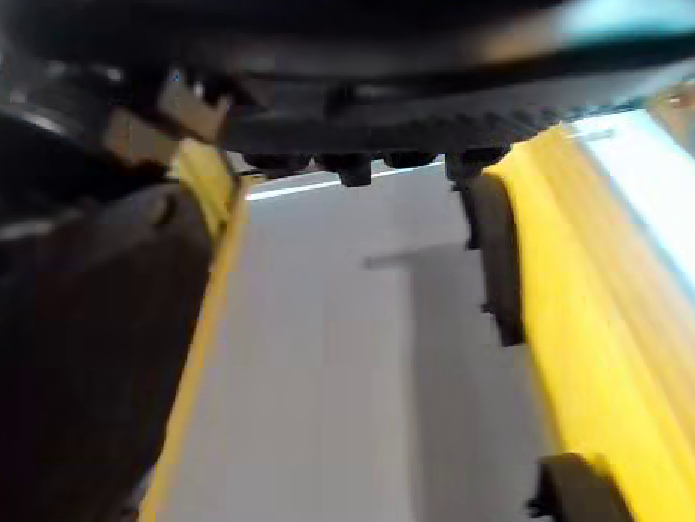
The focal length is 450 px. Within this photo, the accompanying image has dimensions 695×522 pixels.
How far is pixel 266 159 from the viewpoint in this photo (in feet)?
0.328

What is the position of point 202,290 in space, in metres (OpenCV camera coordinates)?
(-0.025, 0.005, 0.078)

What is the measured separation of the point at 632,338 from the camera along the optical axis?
26.7cm

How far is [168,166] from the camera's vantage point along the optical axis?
0.069m

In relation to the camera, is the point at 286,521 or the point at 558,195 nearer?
the point at 558,195

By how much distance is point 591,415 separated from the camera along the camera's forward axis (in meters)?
0.351

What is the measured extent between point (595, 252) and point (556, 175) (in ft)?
0.272

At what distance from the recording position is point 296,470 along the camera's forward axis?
2.564 ft

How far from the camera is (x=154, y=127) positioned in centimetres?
6.5

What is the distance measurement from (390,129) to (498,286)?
1.816 ft

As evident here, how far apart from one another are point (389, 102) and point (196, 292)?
4.4cm

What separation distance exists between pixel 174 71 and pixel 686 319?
12.13 inches

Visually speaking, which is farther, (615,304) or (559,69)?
(615,304)

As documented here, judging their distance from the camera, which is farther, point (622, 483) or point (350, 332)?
point (350, 332)

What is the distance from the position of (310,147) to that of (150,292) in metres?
0.037

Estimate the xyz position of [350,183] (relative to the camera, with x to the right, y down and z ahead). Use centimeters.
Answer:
(0.1, -2.0, 11.8)

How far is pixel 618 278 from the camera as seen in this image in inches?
11.55

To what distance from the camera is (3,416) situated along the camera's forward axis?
1.88 inches

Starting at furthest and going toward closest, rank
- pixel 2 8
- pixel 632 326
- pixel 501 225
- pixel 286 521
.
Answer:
pixel 286 521, pixel 501 225, pixel 632 326, pixel 2 8

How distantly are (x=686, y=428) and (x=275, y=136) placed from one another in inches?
10.23

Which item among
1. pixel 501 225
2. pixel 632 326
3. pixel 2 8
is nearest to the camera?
pixel 2 8

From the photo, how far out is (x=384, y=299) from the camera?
3.197ft

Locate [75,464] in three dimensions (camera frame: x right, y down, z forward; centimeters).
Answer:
(-3.8, 2.8, 6.2)
